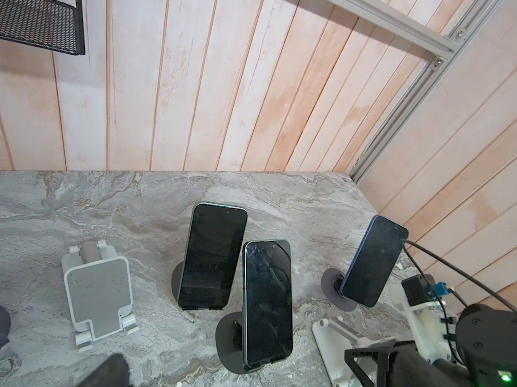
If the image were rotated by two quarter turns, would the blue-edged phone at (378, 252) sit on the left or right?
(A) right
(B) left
(B) left

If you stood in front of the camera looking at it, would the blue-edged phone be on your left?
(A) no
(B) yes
(B) yes

